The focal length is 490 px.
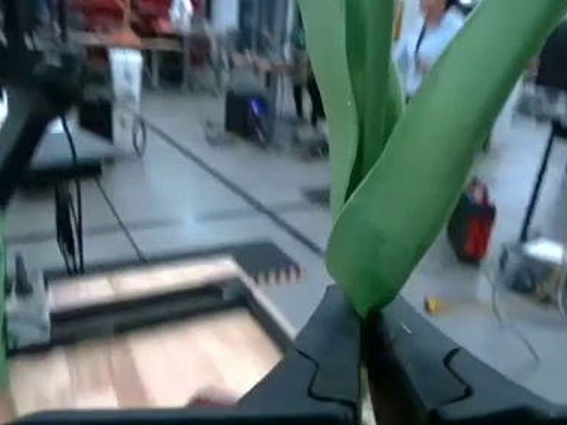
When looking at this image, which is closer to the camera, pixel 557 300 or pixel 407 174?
pixel 407 174

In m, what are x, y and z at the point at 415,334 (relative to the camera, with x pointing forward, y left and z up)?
(0.076, -0.021, -0.020)

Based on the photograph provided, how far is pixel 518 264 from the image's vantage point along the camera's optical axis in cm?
301.2

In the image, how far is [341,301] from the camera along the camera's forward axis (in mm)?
93

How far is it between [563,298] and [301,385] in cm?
322.0

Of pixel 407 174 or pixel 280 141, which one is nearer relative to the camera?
pixel 407 174

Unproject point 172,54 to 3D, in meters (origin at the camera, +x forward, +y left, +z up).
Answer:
(5.828, 1.296, 1.862)

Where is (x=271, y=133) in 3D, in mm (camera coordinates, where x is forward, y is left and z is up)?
(5561, 125, 893)

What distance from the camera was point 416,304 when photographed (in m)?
2.58

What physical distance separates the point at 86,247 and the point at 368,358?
300.9 cm

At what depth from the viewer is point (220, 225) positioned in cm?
333.1

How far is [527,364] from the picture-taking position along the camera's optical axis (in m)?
2.15

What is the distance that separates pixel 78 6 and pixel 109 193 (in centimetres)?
263.8

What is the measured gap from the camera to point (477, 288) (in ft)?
9.19

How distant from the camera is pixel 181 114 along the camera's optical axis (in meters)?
6.16

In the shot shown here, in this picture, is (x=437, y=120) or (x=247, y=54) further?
(x=247, y=54)

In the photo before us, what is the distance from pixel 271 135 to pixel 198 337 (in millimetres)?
4957

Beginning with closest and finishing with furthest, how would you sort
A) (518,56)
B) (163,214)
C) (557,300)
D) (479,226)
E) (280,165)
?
(518,56) → (557,300) → (479,226) → (163,214) → (280,165)

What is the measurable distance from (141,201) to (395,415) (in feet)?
12.14

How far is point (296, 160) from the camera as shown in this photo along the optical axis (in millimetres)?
5051

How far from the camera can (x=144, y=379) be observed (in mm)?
624

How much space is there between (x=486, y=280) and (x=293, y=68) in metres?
3.57

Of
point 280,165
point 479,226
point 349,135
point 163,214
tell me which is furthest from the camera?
point 280,165
